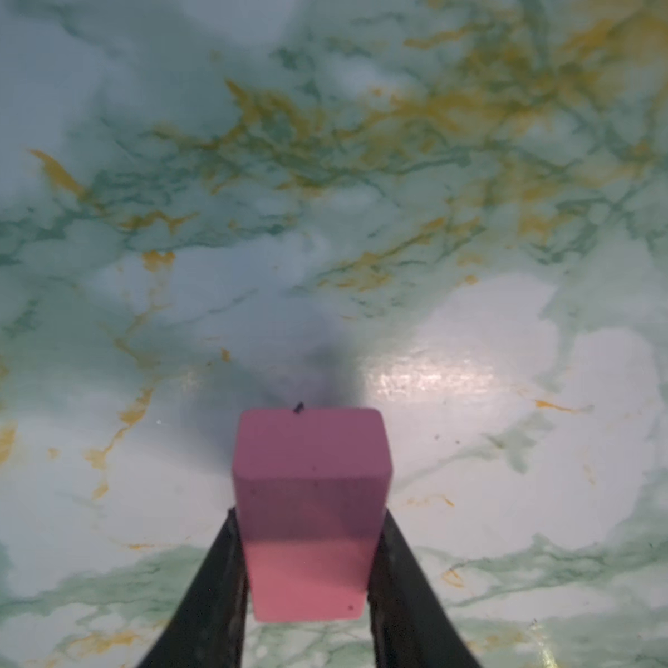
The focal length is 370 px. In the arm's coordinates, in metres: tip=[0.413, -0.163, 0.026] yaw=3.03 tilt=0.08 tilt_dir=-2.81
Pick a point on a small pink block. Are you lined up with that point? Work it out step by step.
Small pink block: at (313, 469)
Spot straight below the gripper: (303, 525)
Error right in the image ≈ 0.000 m
Error up in the image ≈ 0.035 m
Image right, in the arm's axes = (cos(yaw), sin(yaw)) = (cos(3.03), sin(3.03)) = (-0.994, 0.111)
Image up, in the arm's axes = (-sin(yaw), cos(yaw)) = (-0.111, -0.994)
Move = error right × image right + error up × image up = 0.000 × (-0.994, 0.111) + 0.035 × (-0.111, -0.994) = (-0.004, -0.035) m
Target = tip + move = (0.413, -0.163) + (-0.004, -0.035) = (0.409, -0.198) m
Distance to move = √((-0.004)² + (-0.035)²) = 0.035 m
Lined up (within 0.02 m)? 0.035 ≥ 0.02, so no
